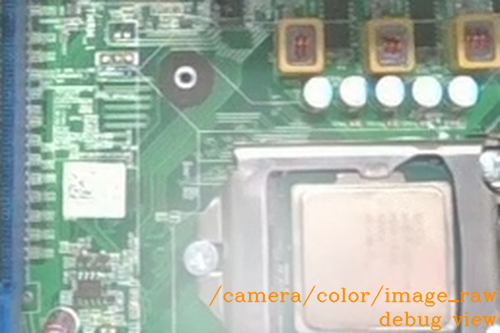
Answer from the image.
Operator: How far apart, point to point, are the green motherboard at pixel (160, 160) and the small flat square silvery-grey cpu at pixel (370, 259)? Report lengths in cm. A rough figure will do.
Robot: 5 cm
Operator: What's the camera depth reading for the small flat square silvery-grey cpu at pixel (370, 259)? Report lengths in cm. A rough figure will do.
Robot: 16 cm
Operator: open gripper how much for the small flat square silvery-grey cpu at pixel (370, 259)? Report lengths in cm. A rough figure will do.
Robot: 3 cm
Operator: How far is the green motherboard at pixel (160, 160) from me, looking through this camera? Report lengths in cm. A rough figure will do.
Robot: 16 cm
